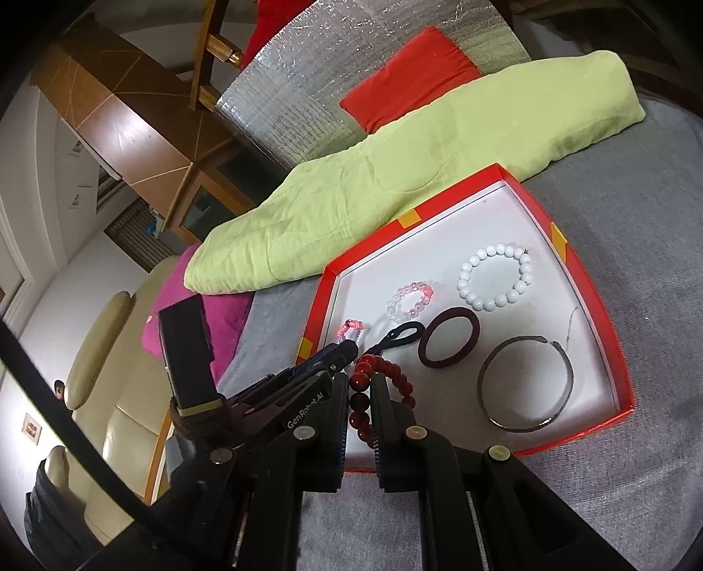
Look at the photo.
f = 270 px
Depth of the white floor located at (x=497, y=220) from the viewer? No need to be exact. 0.22 m
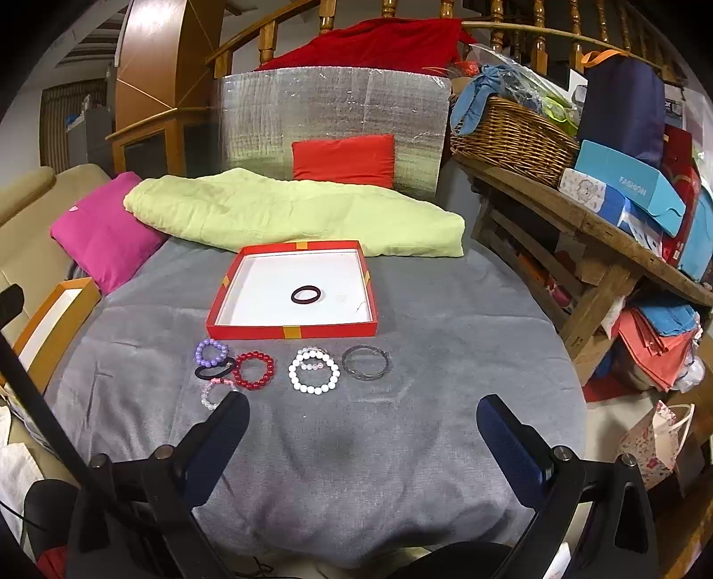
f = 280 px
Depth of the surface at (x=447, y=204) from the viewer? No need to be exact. 1.13 m
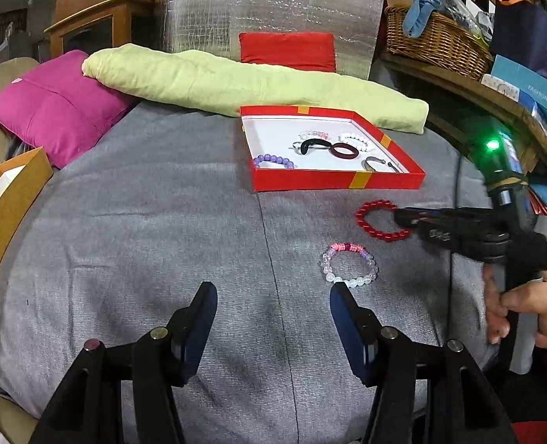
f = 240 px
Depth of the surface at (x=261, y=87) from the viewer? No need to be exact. 0.46 m
